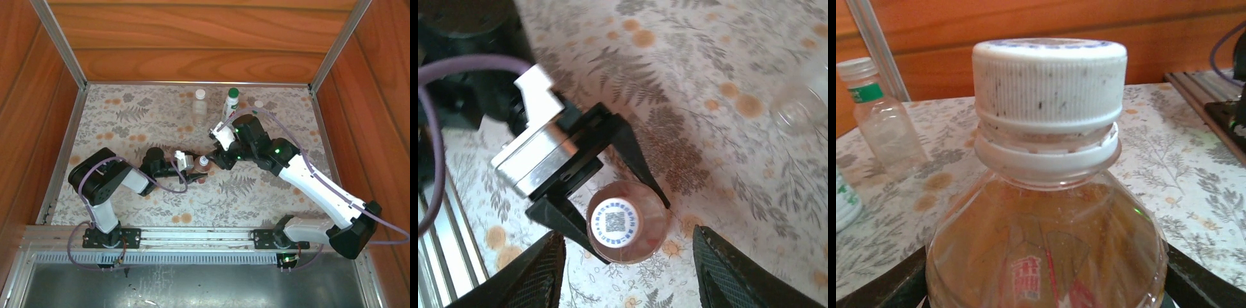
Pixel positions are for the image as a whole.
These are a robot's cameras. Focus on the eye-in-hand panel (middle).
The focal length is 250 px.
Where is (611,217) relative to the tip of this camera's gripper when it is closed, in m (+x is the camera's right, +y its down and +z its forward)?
(-0.009, 0.004, 0.051)

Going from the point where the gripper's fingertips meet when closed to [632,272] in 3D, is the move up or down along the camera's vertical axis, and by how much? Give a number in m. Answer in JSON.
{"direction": "down", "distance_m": 0.112}

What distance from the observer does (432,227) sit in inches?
13.70

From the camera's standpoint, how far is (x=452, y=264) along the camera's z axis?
0.33 metres

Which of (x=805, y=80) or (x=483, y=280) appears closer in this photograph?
(x=483, y=280)

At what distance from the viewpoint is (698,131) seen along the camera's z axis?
370mm

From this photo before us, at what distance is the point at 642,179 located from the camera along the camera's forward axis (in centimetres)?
20.1

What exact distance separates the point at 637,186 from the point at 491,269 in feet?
0.84

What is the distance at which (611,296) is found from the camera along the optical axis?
0.30 metres

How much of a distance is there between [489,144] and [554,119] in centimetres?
30.2

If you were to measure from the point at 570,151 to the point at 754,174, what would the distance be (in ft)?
0.96

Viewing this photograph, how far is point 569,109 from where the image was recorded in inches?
5.67

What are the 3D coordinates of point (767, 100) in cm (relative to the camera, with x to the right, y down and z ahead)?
(21.9, -8.6, 37.9)

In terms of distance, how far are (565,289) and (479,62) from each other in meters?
0.28

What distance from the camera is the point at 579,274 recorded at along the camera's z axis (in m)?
0.31

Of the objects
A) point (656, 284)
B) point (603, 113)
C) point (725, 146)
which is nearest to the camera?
point (603, 113)

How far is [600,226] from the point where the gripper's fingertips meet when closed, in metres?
0.05

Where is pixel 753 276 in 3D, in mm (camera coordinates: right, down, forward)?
(30, 28, 58)

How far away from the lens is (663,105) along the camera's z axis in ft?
1.28

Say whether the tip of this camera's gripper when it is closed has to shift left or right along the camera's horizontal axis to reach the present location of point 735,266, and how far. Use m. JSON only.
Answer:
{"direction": "right", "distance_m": 0.026}

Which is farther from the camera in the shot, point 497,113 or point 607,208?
point 497,113

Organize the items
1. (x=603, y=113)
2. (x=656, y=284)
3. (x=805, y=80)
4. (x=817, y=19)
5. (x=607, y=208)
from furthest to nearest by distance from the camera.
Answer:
(x=817, y=19) → (x=805, y=80) → (x=656, y=284) → (x=603, y=113) → (x=607, y=208)

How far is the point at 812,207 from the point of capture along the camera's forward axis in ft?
1.04

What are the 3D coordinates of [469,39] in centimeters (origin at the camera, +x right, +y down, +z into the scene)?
(-9.3, -7.0, 14.8)

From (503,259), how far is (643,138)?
0.831 ft

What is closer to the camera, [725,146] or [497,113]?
[497,113]

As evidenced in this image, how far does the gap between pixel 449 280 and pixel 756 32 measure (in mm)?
599
